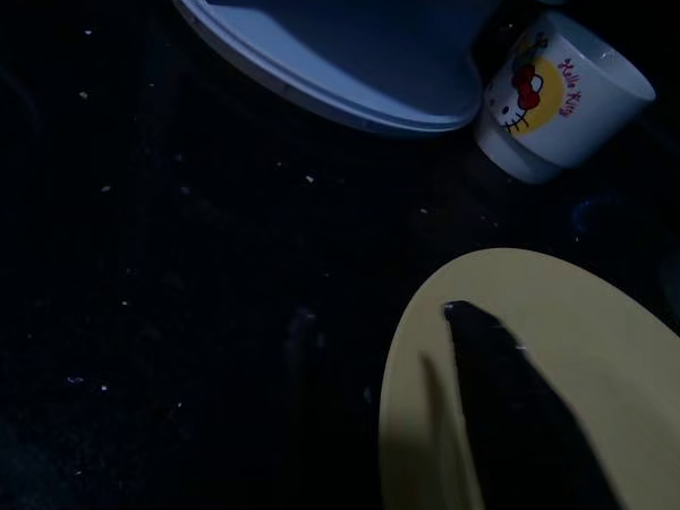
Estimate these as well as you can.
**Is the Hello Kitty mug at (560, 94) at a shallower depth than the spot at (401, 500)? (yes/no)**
No

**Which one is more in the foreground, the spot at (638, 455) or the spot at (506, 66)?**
The spot at (638, 455)

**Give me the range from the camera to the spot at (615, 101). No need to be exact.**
Approx. 25 cm

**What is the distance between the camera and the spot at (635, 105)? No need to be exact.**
Approx. 26 cm

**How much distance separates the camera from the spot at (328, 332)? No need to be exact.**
Approx. 17 cm

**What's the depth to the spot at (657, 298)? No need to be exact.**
Approx. 29 cm

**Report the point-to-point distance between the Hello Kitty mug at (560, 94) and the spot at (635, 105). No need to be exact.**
Approx. 4 cm

